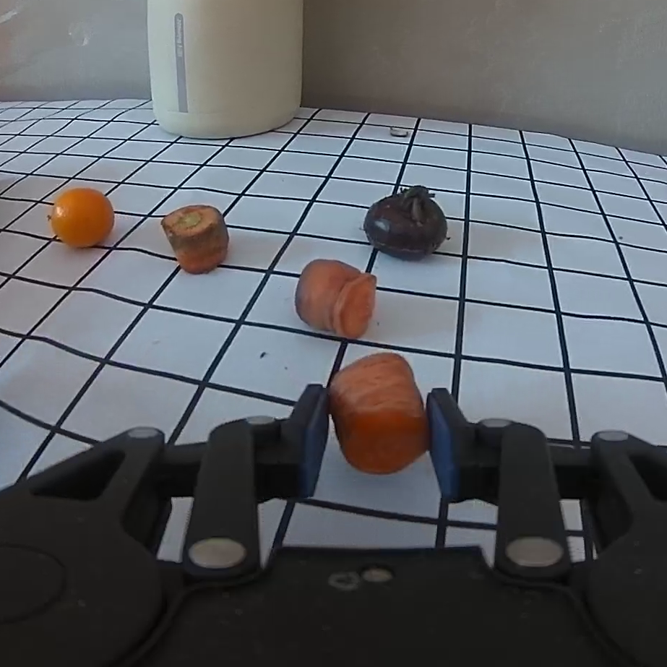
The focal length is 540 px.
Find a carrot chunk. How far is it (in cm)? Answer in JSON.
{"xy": [381, 412], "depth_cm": 13.2}
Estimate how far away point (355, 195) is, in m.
0.348
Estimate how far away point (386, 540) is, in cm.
15.0
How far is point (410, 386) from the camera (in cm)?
14.1
